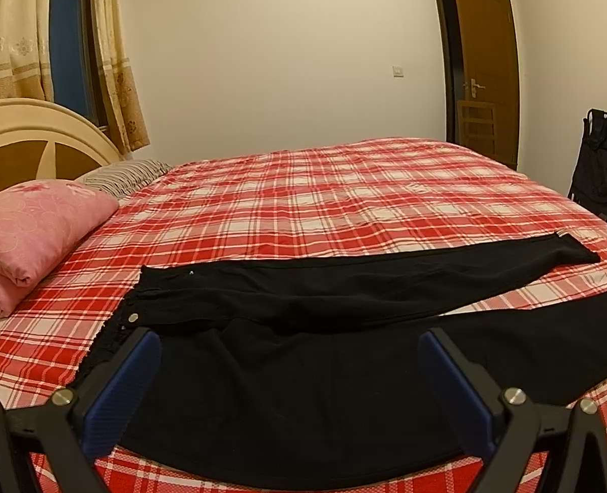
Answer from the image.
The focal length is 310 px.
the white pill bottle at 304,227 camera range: not visible
bed pixel: 321,201
dist the surface at 365,285 to the black pants at 321,353: 5.7 inches
sensor-to-surface at 376,397 distance: 10.9 inches
